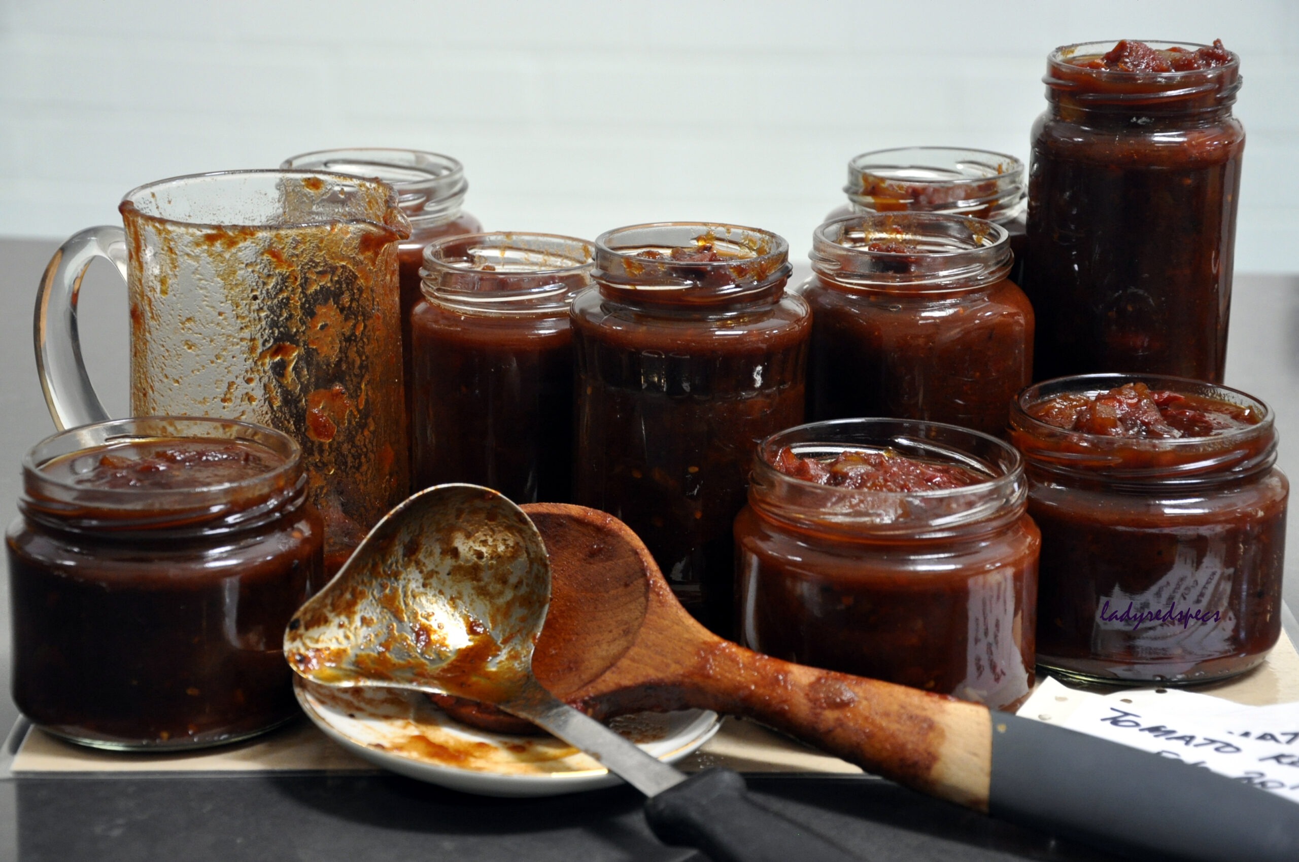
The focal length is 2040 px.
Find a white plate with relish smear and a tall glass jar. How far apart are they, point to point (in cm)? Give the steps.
White plate with relish smear: pixel (477, 751), depth ≈ 66.2 cm
Tall glass jar: pixel (686, 390), depth ≈ 71.9 cm
Difference across the image ≈ 13.7 cm
Depth difference = 71.9 - 66.2 = 5.7 cm
Distance = sqrt(difference across the image^2 + depth difference^2) = sqrt(13.7^2 + 5.7^2) = 14.8 cm
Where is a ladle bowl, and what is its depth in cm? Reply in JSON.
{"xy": [433, 600], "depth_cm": 71.0}
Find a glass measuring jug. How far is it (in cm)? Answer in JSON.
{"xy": [253, 322], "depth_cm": 72.9}
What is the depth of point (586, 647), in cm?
69.8
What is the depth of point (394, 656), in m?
0.69
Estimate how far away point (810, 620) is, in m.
0.68
